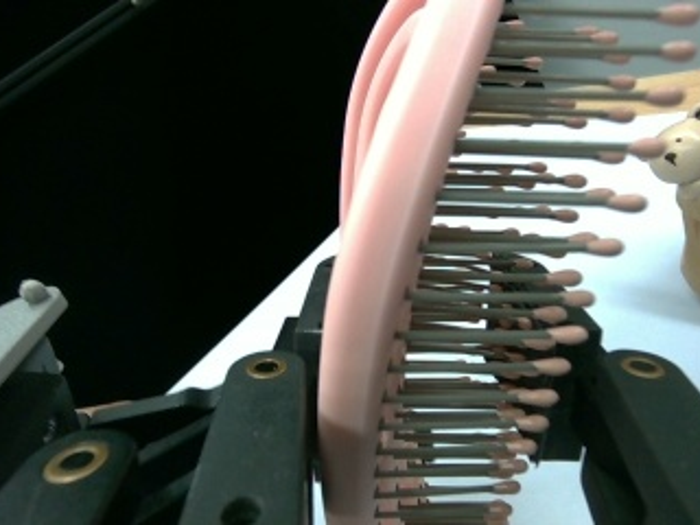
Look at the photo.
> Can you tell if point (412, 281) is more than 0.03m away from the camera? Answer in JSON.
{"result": true}
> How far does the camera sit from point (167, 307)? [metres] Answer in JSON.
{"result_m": 1.194}
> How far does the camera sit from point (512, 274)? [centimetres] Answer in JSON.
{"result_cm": 7.4}
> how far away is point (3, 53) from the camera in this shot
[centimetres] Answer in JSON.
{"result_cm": 94.4}
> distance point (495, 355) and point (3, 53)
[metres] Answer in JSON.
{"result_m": 1.173}
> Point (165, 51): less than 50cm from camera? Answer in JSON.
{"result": false}
